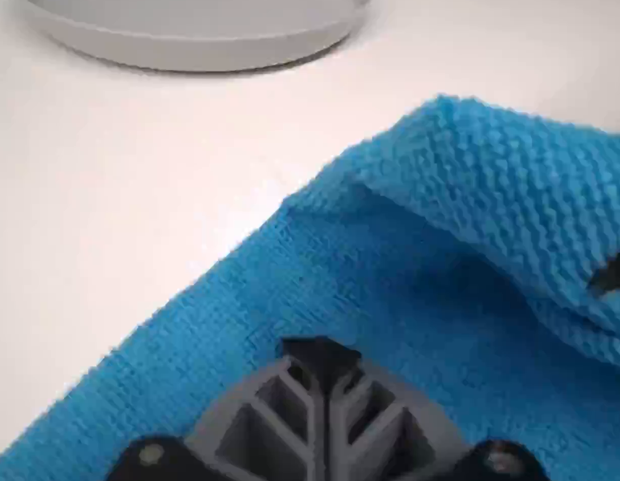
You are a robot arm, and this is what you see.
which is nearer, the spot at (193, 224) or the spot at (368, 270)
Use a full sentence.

For the spot at (193, 224) versus the spot at (368, 270), closer to the camera is the spot at (368, 270).

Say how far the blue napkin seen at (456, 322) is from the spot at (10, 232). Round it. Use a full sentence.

The straight-line distance between the blue napkin seen at (456, 322) and the spot at (10, 232) is 0.13 m.

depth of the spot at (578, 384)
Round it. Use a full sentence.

The z-distance from the camera to the spot at (578, 384) is 0.12 m.

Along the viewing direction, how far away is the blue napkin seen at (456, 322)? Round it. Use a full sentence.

From the viewpoint of this photo, the blue napkin seen at (456, 322) is 0.12 m away.

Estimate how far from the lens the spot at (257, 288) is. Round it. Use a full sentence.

Relative to the camera, the spot at (257, 288) sits at a depth of 0.13 m.

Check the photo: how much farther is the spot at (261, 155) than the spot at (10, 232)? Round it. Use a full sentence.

Along the optical axis, the spot at (261, 155) is offset behind the spot at (10, 232) by 0.04 m.

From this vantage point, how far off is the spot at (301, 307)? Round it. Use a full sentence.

The spot at (301, 307) has a depth from the camera of 0.13 m.

